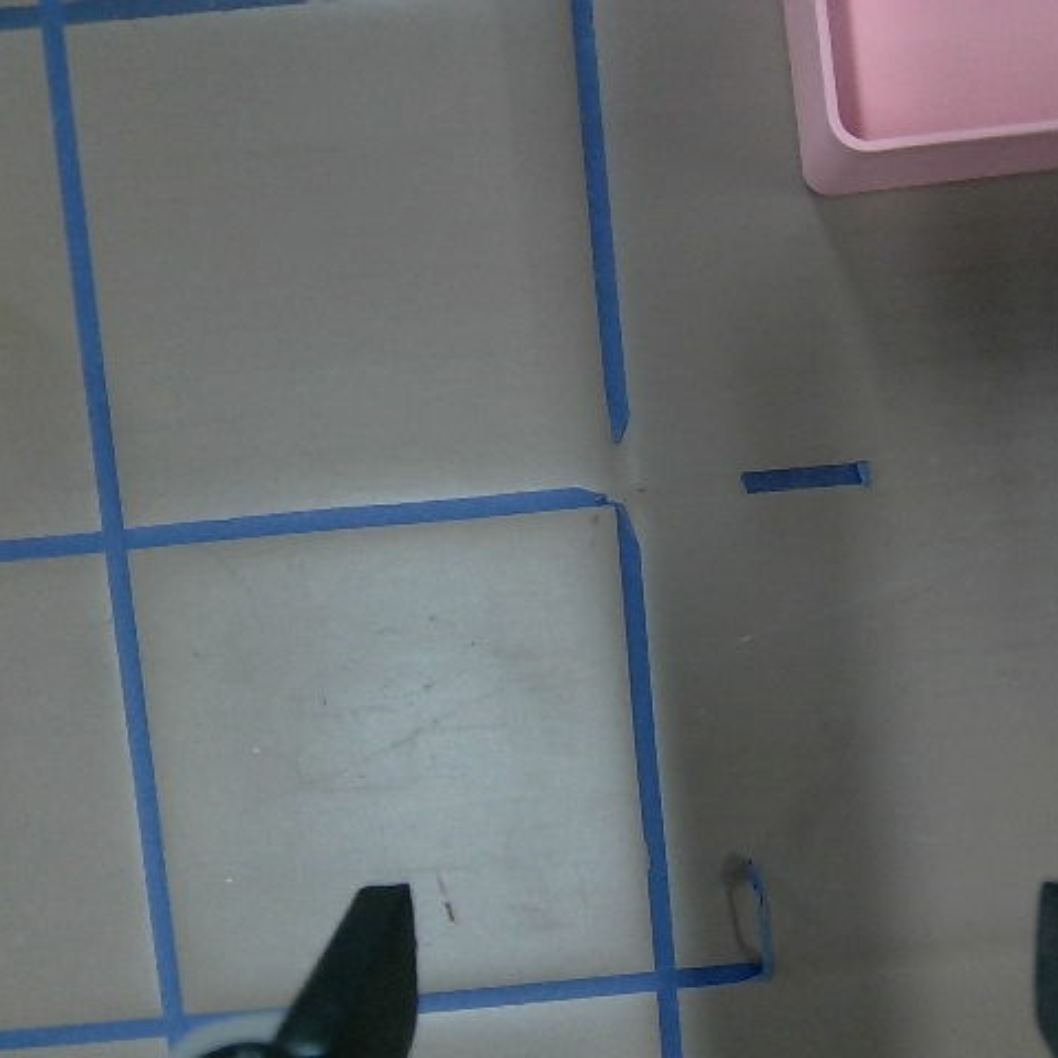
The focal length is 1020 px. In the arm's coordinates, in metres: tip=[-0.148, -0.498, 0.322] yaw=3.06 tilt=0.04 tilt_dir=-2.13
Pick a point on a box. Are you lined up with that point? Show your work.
Box: pixel (1045, 153)
Spot straight below the gripper: (667, 605)
Gap right in the picture ≈ 0.156 m
Gap up in the picture ≈ 0.194 m
Picture right, in the arm's axes = (cos(yaw), sin(yaw)) = (cos(3.06), sin(3.06)) = (-0.997, 0.082)
Picture up, in the arm's axes = (-sin(yaw), cos(yaw)) = (-0.082, -0.997)
Move = gap right × picture right + gap up × picture up = 0.156 × (-0.997, 0.082) + 0.194 × (-0.082, -0.997) = (-0.171, -0.181) m
Goal = tip + move = (-0.148, -0.498) + (-0.171, -0.181) = (-0.319, -0.679) m
Distance to move = √((-0.171)² + (-0.181)²) = 0.249 m
Lined up (within 0.02 m)? 0.249 ≥ 0.02, so no
